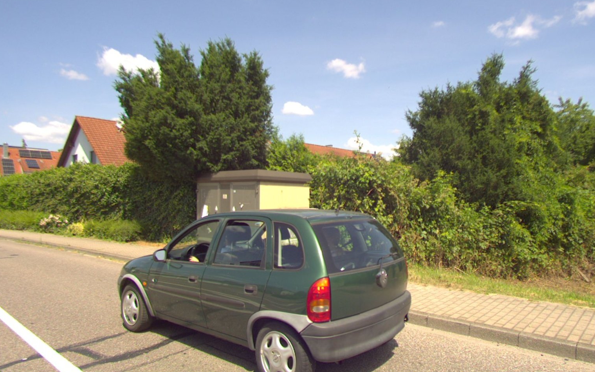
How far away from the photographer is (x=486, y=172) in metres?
12.6

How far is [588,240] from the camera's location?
13.4 m

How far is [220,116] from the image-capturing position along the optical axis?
11698mm

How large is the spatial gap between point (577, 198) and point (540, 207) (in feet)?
6.57

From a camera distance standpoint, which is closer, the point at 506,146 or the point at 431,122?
the point at 506,146

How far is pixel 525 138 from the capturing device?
1257cm

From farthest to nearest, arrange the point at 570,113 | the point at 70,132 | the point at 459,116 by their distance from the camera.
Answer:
the point at 70,132, the point at 570,113, the point at 459,116

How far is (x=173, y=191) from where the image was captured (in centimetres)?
1322

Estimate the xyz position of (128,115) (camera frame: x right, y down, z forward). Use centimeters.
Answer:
(-558, -227, 1342)

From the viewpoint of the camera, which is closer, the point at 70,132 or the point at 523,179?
the point at 523,179

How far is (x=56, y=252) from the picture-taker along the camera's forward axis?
13246mm

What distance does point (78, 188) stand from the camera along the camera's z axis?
18.2 metres

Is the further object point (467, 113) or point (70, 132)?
point (70, 132)

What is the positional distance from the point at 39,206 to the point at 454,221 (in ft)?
72.4

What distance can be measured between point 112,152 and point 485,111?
26.0 meters

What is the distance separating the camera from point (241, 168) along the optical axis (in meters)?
12.5

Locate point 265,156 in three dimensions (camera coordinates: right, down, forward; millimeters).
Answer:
(-1103, -1015, 13756)

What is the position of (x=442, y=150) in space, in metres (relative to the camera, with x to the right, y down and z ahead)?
(5.32, -1.27, 14.03)

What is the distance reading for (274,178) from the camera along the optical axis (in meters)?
11.1

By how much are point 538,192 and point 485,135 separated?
7.96ft

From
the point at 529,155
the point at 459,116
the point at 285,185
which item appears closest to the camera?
the point at 285,185

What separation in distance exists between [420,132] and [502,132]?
372 centimetres

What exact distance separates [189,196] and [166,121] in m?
2.58
